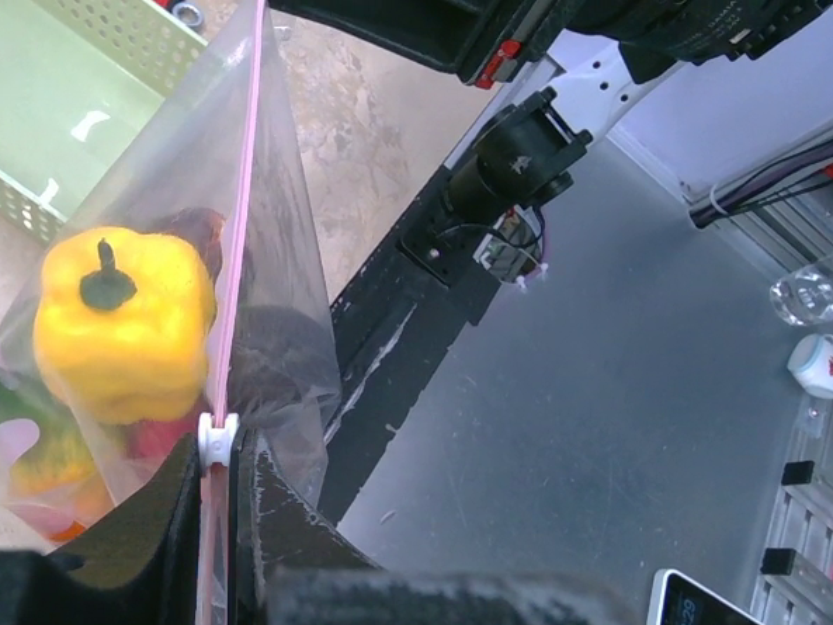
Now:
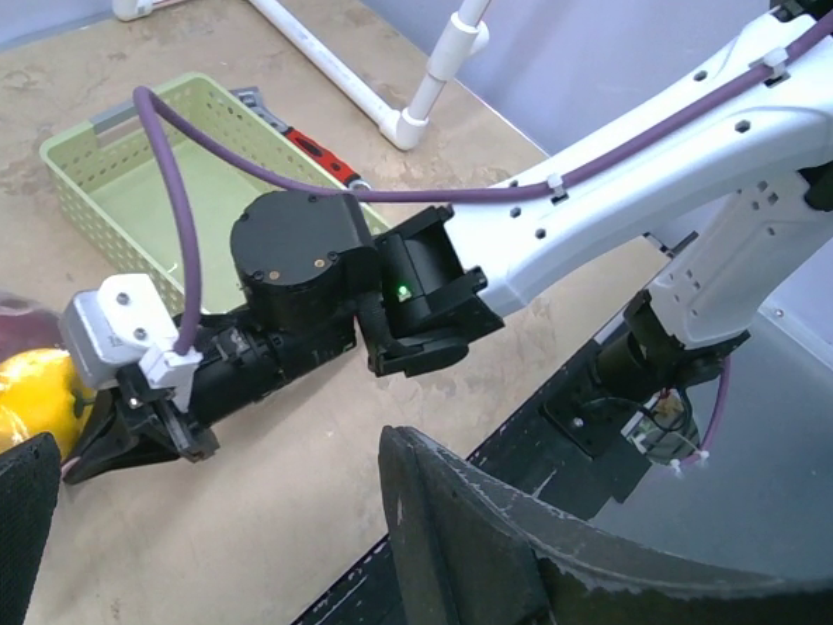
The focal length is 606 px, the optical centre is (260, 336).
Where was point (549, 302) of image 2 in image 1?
[399, 130]
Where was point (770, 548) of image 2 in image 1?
[597, 344]
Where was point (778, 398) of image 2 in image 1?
[604, 205]
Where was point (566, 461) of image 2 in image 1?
[425, 293]
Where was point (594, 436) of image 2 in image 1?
[450, 264]
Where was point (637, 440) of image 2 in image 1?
[483, 258]
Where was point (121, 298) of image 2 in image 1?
moved
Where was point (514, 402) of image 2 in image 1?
[372, 241]
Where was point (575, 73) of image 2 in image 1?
out of view
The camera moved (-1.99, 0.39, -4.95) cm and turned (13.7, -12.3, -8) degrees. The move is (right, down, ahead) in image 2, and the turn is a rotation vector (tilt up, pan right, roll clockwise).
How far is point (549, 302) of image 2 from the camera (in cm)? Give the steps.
Match in image 1: (399, 130)
Lens distortion: small
Corrected for the turn = (399, 130) rotated by (-13.7, 12.3, 8) degrees = (554, 303)
Parallax in x = 554 - 549 = 5 px, too small to triangulate
Estimated depth ≈ 68.2 cm
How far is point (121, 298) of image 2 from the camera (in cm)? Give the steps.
Match in image 1: it moved, so can't triangulate
Estimated depth ≈ 28.2 cm
